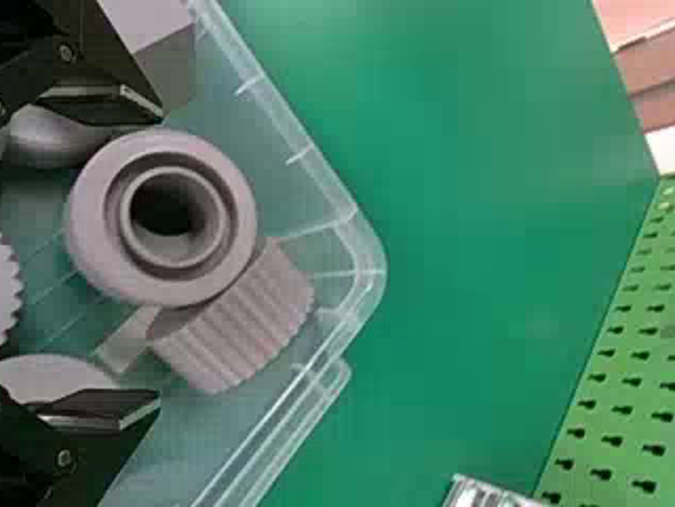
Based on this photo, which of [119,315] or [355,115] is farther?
[355,115]

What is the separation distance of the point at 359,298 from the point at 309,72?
277mm

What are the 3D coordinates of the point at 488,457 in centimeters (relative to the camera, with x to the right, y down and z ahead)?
(18.7, 25.3, 55.0)

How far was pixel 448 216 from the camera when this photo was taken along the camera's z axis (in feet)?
1.83

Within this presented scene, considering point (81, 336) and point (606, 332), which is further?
point (606, 332)

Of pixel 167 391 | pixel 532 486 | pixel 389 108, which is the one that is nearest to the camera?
pixel 167 391

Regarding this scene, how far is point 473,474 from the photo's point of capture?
0.53m

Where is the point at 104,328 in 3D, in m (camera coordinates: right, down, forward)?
(-0.162, 0.052, 0.326)

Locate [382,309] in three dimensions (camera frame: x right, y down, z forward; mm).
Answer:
(49, 59, 483)

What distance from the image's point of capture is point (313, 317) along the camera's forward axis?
303 millimetres

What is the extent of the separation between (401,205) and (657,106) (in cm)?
161.4

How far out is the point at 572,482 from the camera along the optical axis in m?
0.57

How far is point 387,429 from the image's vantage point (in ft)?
1.54

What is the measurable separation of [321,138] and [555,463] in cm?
53.7

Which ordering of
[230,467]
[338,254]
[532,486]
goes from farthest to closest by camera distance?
[532,486]
[338,254]
[230,467]

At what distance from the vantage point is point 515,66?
67.3cm

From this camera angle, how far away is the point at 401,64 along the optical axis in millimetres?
536

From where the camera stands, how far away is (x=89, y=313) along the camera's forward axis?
32.2 cm

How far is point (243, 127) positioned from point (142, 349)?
17.7 centimetres

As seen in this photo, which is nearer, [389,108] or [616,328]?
[389,108]

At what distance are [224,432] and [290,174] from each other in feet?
0.51

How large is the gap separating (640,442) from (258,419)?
555 millimetres

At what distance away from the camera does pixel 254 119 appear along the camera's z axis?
0.27 meters
